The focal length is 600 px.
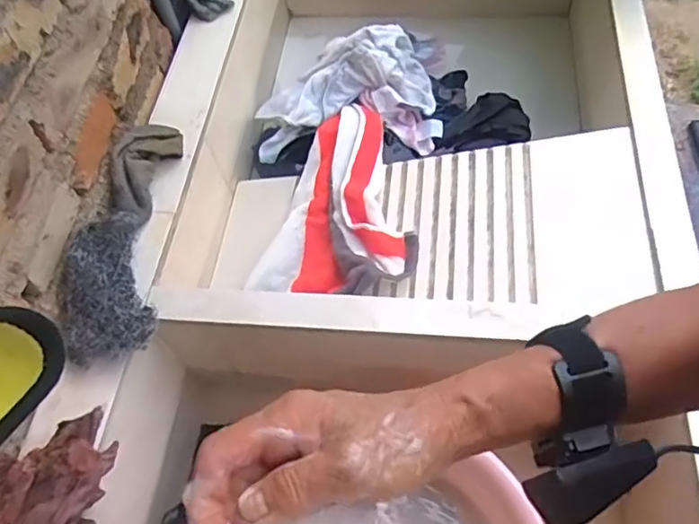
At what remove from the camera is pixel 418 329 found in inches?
20.31

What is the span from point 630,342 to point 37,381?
290 mm

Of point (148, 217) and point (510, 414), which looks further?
point (148, 217)

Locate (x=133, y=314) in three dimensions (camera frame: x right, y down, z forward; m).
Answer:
(-0.191, 0.046, 0.528)

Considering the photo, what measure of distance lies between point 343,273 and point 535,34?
0.593m

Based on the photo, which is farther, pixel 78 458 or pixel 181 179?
pixel 181 179

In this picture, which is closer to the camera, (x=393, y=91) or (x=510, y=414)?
(x=510, y=414)

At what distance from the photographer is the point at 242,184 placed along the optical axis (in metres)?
0.784

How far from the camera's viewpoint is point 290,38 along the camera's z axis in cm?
102.0

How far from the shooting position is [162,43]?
744 mm

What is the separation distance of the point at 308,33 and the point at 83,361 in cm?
70.3

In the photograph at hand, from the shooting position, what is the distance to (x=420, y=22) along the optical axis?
99.2 cm

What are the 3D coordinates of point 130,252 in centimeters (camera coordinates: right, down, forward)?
(-21.1, -0.9, 57.7)

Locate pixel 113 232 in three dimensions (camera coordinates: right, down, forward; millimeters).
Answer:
(-225, -28, 569)

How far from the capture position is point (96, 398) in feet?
1.673

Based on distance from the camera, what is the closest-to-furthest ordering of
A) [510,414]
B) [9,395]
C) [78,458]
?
[9,395]
[510,414]
[78,458]

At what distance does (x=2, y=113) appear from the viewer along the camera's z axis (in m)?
0.464

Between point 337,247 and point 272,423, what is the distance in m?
0.390

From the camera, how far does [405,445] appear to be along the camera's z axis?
0.267 metres

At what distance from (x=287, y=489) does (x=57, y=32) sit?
0.469m

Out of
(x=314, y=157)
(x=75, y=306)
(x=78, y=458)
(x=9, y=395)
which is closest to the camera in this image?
(x=9, y=395)

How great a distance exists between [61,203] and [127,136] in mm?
121

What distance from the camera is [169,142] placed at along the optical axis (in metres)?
0.648
